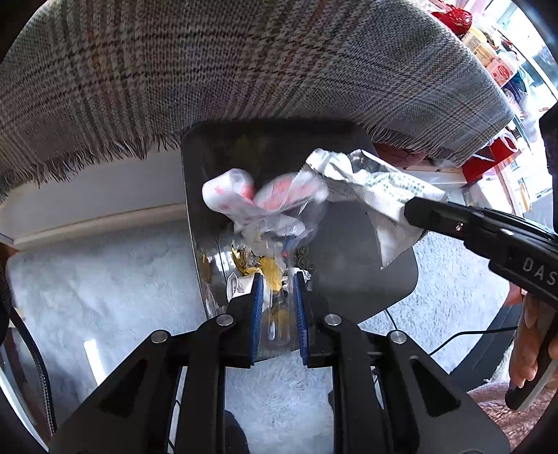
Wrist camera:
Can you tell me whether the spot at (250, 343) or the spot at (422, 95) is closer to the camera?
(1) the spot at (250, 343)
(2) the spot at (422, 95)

(1) the spot at (250, 343)

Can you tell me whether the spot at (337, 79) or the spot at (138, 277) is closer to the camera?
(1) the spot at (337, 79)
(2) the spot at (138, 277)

(1) the spot at (337, 79)

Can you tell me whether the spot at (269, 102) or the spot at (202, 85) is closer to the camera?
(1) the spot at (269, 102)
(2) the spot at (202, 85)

(2) the spot at (202, 85)

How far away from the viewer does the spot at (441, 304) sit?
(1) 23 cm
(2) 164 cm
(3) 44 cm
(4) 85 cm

(3) 44 cm

